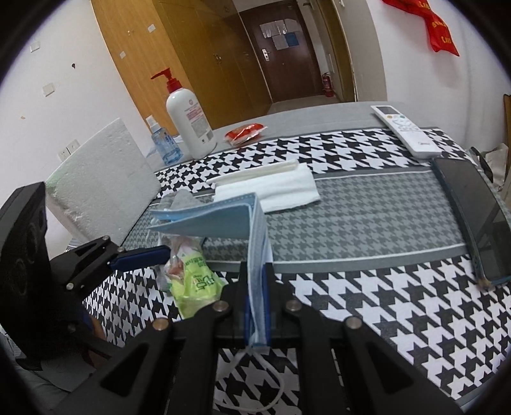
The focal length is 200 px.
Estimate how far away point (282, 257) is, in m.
0.157
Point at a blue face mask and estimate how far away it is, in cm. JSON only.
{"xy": [238, 218], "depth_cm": 13.3}
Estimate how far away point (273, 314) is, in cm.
7.6
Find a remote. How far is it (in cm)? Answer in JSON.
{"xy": [396, 118], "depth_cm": 22.1}
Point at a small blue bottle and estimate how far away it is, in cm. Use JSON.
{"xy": [169, 150], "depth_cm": 40.3}
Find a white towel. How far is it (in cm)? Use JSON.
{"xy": [286, 185], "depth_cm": 20.4}
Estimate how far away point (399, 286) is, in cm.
10.4
